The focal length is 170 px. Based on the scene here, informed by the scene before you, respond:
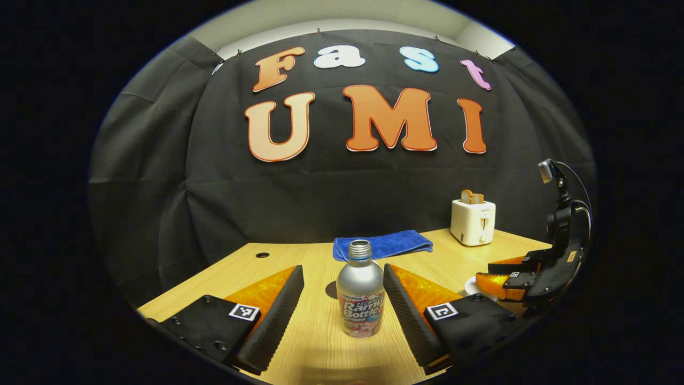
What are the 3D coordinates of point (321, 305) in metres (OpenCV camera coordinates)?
(-0.046, 0.285, 0.315)

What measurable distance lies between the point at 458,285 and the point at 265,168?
0.82 meters

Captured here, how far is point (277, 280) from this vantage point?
0.379 feet

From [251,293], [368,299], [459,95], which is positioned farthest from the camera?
[459,95]

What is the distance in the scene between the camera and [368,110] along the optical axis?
61.8 cm

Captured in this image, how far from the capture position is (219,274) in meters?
0.41

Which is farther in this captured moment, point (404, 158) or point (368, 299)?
point (404, 158)

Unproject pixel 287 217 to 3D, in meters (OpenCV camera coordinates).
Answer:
(-0.236, 0.110, 0.716)

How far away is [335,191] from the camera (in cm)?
70.5

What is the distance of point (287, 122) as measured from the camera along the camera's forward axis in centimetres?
65.1

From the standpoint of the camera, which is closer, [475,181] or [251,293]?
[251,293]

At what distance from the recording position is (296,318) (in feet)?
0.86

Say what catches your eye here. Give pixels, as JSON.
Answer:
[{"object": "water bottle", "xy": [359, 299]}]

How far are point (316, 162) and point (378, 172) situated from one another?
25.5 centimetres

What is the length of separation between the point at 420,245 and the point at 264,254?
1.968ft

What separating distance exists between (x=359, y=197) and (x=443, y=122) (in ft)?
1.85

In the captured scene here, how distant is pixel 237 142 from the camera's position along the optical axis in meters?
0.66

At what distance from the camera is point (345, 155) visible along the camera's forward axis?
67.8cm
